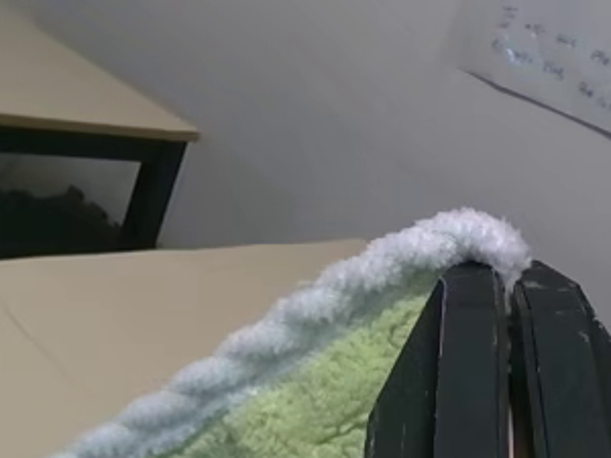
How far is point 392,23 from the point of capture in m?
1.587

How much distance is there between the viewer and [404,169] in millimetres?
1567

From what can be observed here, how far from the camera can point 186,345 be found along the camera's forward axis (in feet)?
2.618

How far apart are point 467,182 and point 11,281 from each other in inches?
34.96

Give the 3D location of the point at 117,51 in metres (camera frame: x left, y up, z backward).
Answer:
(0.475, 0.455, -2.140)

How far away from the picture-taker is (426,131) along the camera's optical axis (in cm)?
153.1

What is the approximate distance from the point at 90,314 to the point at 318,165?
3.205 ft

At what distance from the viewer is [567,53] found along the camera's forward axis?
1.345 m

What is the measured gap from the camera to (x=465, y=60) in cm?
148.2

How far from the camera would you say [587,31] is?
52.07 inches

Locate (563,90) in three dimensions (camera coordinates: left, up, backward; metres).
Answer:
(-0.444, 0.239, -1.345)

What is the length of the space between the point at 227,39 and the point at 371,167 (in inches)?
20.31

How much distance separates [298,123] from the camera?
175.6 centimetres

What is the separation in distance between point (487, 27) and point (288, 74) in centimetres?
49.2

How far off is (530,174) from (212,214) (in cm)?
84.8

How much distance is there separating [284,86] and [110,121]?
16.86 inches

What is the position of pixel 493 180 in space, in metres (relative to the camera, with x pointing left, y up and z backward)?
(-0.341, 0.088, -1.431)

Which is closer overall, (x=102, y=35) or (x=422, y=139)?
(x=422, y=139)

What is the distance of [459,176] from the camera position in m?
1.483
